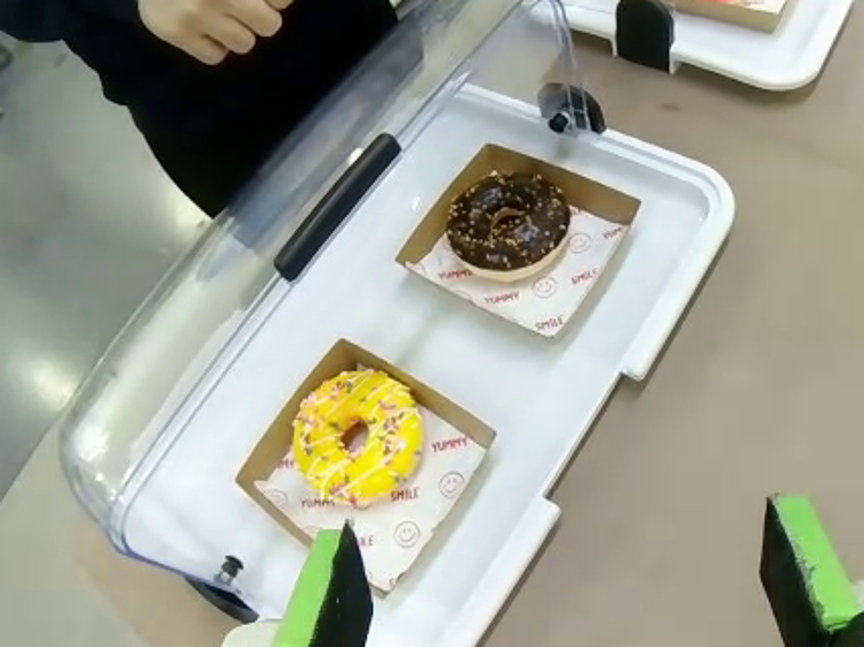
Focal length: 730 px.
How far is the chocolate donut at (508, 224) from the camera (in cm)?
54.6
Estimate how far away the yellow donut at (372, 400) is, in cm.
50.1
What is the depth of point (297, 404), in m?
0.50
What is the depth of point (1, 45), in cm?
263.6
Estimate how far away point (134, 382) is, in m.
0.36
